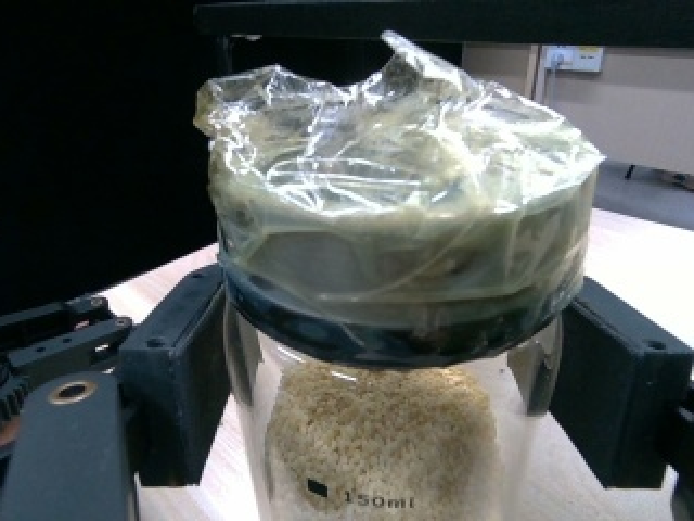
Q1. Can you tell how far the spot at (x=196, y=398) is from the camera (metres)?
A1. 0.073 metres.

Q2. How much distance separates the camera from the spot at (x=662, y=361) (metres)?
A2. 0.067 metres.

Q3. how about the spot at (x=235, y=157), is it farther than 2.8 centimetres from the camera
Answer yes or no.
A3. Yes.

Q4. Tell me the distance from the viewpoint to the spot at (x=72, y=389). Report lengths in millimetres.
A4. 63 millimetres.

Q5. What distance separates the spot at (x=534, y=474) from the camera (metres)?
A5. 0.244 metres.

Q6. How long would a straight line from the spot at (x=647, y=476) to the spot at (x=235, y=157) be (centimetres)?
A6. 7.9 centimetres.

